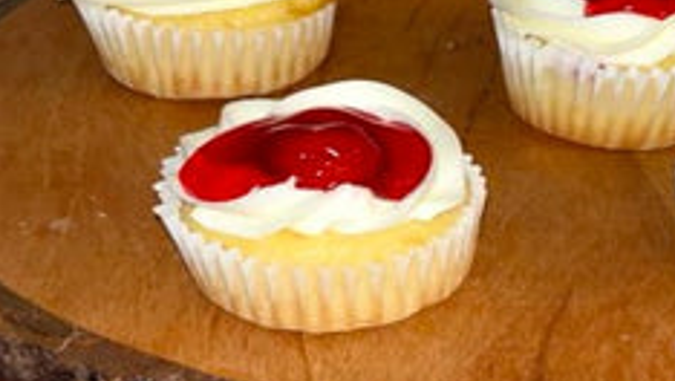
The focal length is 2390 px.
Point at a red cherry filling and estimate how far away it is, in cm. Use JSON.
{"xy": [310, 157], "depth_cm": 48.7}
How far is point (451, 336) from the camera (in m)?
0.49
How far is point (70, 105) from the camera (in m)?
0.58
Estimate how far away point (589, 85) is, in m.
0.54
